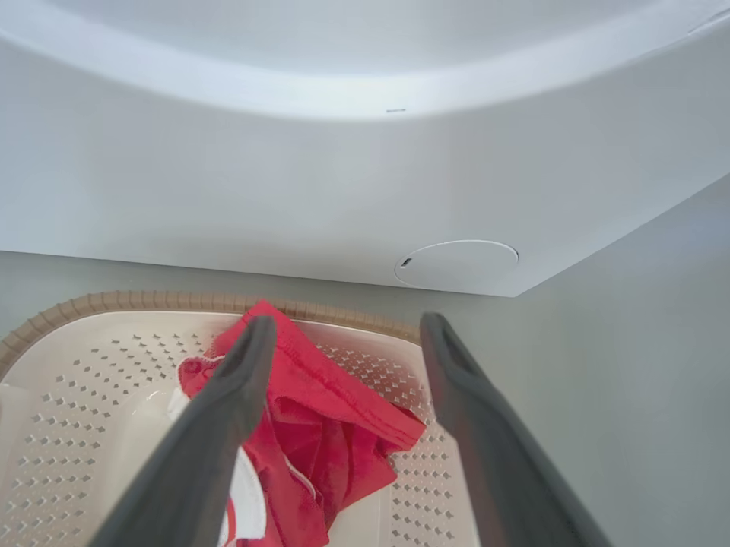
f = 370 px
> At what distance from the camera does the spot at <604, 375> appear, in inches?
18.6 inches
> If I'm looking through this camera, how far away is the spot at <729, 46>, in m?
0.159 meters
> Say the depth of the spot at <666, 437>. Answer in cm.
46.5 centimeters
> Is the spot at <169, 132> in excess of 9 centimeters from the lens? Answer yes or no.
yes
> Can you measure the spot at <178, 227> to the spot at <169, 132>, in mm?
113 millimeters
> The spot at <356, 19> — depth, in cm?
16.2 centimeters
